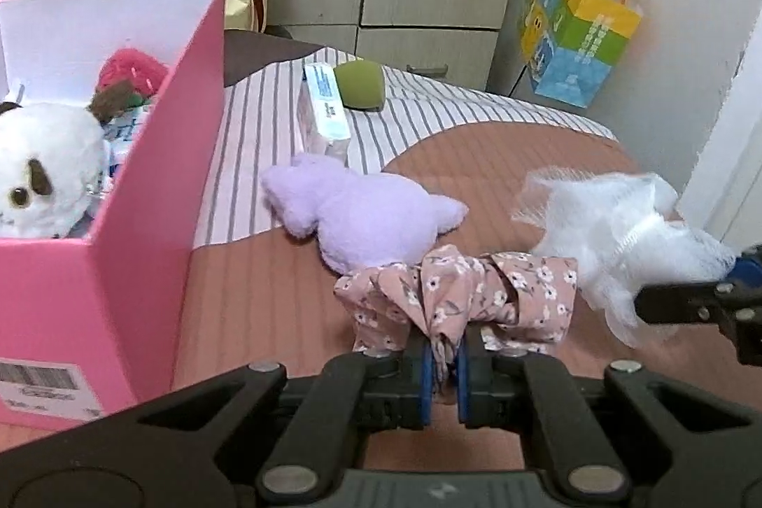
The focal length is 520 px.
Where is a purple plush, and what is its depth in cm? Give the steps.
Position in the image: (381, 218)
Endpoints: (266, 196), (435, 242)
Apparent size = sqrt((435 - 266)^2 + (242 - 196)^2) = 175 px
Physical size ≈ 9.9 cm
Depth = focal length * physical size / apparent size = 520 * 9.9 / 175 = 29.4 cm
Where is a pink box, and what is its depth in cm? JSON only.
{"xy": [85, 316], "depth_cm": 12.3}
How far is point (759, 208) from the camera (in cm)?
77.8
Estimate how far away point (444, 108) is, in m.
0.461
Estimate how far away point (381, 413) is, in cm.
9.4
